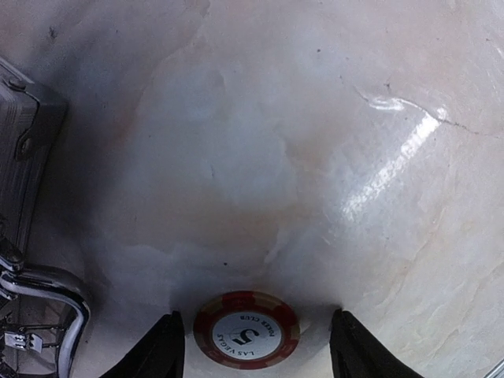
The straight-line distance between the gripper tips and the red-and-white poker chip near x=246, y=330 is 0.004 m.
